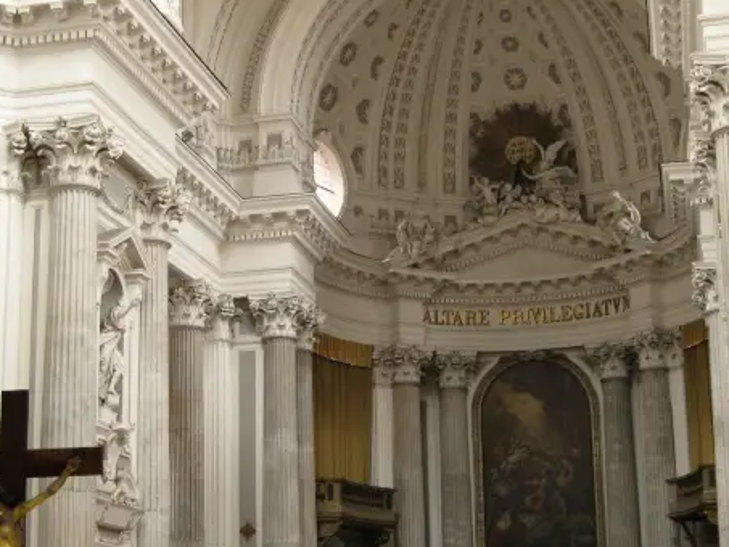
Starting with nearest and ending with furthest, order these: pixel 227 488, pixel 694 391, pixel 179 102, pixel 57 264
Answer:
pixel 57 264, pixel 179 102, pixel 227 488, pixel 694 391

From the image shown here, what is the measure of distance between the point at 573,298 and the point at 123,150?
50.4ft

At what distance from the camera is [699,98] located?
16.8 metres

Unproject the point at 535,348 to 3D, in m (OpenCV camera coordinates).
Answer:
(3.77, 1.66, 32.18)

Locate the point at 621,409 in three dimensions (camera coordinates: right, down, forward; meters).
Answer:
(5.48, 2.90, 31.02)

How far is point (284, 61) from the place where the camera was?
1072 inches

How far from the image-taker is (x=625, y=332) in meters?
31.2

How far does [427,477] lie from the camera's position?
31.8 metres

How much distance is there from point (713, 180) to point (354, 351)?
13.5 metres

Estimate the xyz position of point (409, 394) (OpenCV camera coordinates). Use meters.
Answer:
(0.97, 2.63, 31.43)

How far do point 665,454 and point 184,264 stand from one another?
1151 centimetres

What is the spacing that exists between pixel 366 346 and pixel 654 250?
6.41m

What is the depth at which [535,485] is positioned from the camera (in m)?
31.7

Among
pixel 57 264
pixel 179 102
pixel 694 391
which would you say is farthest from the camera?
pixel 694 391

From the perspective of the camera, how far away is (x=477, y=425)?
1271 inches

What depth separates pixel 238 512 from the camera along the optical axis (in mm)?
25548

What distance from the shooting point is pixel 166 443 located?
2045 cm

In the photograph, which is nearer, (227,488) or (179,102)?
(179,102)

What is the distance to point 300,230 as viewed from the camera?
26.7 metres

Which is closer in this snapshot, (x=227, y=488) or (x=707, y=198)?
(x=707, y=198)

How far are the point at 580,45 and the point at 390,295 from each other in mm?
6936

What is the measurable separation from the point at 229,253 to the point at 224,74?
3.27 m

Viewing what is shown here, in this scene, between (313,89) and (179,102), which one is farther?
(313,89)
